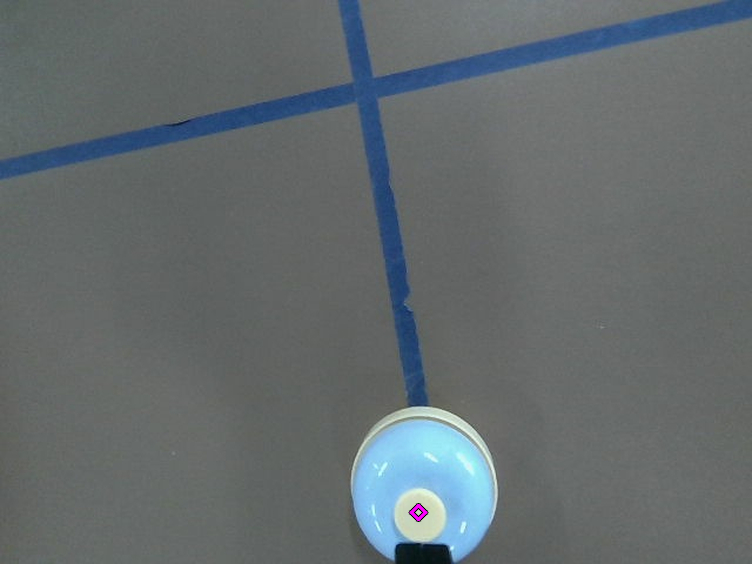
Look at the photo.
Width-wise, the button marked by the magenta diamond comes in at 0.018 meters.
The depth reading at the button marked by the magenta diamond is 0.197 meters.
